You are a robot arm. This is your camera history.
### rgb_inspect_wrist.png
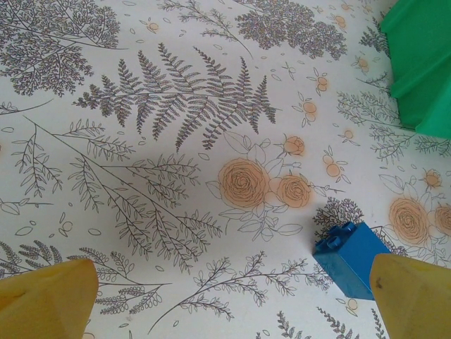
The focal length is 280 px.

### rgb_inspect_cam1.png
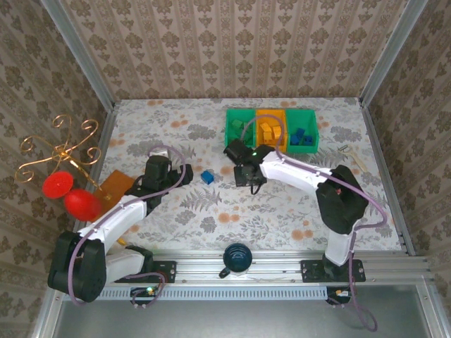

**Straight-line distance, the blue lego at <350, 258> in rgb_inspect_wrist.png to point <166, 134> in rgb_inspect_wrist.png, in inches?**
6.1

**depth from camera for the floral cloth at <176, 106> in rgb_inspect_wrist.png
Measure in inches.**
8.6

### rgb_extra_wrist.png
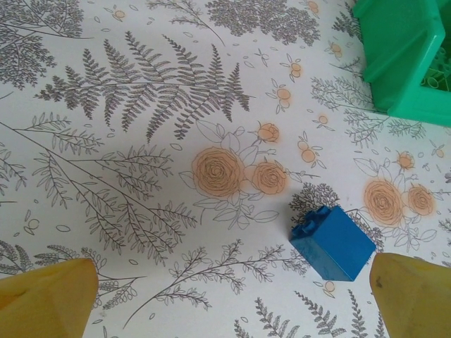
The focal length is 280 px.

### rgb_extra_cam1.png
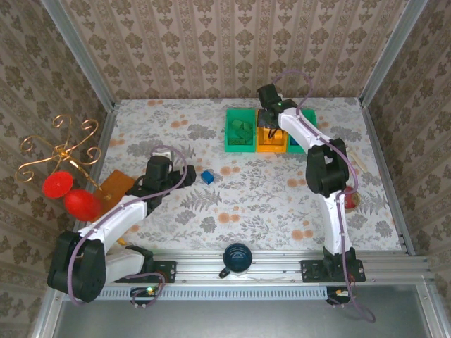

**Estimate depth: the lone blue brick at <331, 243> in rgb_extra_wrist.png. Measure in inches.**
6.9

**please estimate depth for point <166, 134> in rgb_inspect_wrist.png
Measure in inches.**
8.2

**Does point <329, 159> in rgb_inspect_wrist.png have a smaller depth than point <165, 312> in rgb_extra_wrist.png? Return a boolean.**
false

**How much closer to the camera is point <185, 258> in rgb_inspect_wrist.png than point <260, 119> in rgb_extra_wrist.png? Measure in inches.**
2.0

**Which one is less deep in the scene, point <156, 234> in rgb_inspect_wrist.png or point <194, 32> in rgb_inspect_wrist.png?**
point <156, 234> in rgb_inspect_wrist.png

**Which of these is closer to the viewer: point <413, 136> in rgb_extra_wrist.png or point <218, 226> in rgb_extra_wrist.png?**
point <218, 226> in rgb_extra_wrist.png

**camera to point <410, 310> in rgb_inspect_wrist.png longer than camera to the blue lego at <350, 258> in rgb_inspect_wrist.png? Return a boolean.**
false

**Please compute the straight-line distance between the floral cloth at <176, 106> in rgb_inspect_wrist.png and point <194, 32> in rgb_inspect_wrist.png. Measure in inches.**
3.2

